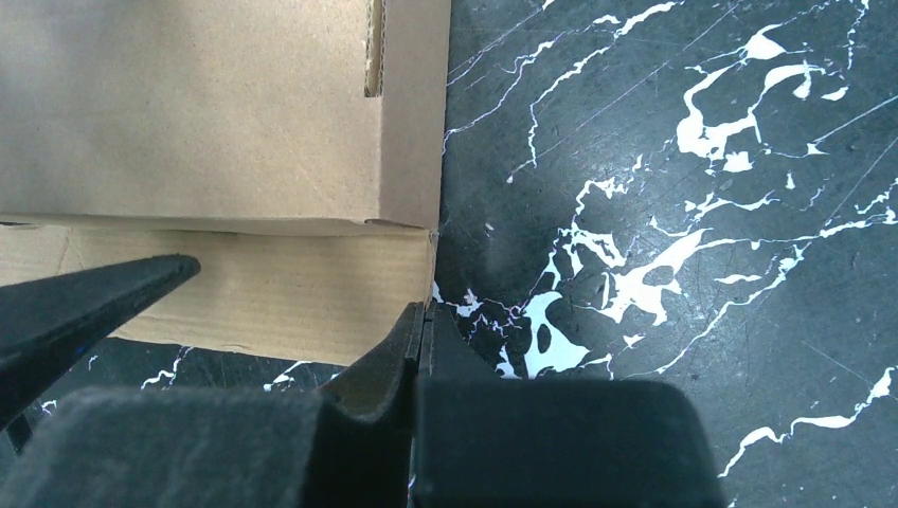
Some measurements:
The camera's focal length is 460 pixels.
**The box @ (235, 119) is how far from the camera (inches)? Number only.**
4.8

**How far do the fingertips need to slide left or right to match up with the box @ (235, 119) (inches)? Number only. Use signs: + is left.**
1.9

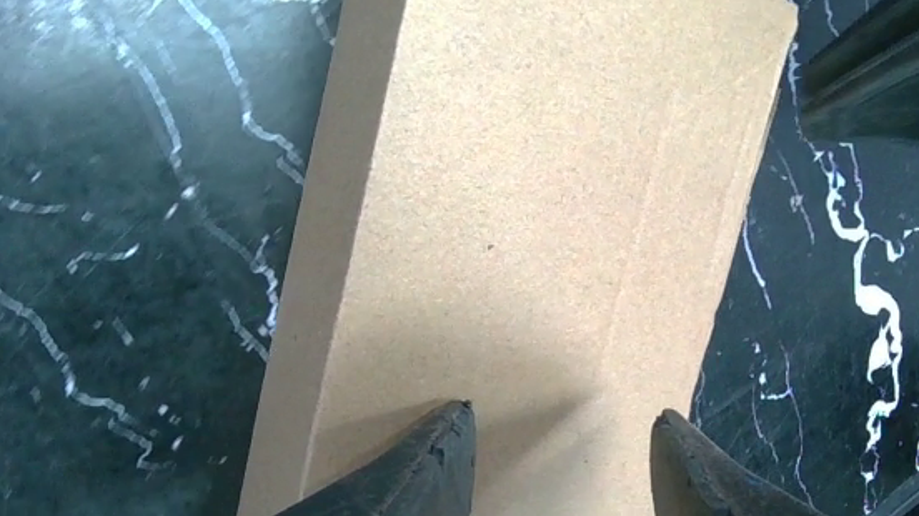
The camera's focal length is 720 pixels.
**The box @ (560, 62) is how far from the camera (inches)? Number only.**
5.5

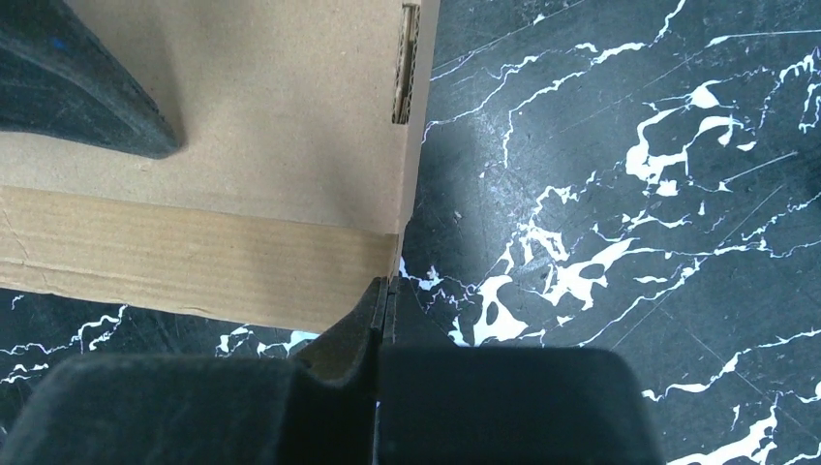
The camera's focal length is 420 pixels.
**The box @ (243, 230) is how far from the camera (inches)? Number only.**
6.6

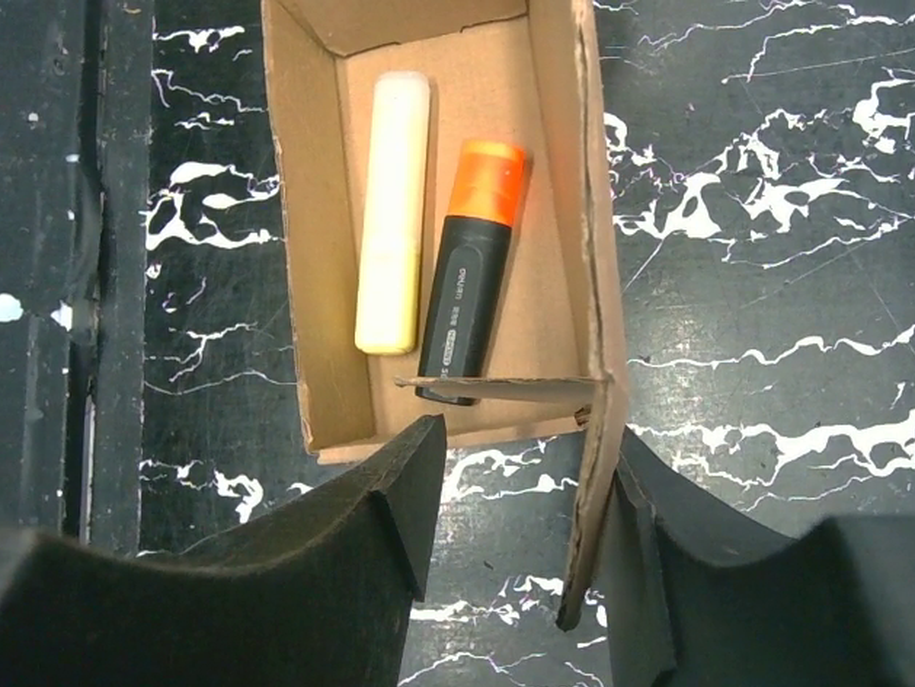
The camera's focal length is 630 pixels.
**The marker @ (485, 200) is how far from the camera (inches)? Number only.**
9.6

